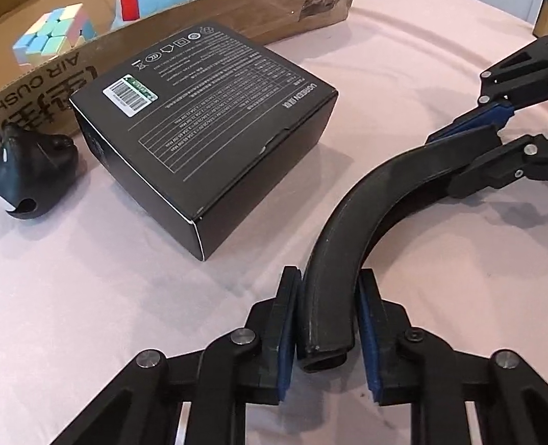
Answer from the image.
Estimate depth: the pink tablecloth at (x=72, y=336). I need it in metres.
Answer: Estimated at 0.115 metres.
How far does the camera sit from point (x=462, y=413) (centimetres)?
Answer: Somewhere near 4.9 centimetres.
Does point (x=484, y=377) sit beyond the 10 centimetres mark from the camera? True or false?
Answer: False
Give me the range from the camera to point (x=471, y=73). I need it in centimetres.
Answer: Estimated at 22.0 centimetres.
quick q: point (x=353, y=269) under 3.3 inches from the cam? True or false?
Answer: False
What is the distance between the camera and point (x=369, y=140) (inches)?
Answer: Point (x=369, y=140) sits about 6.8 inches away.
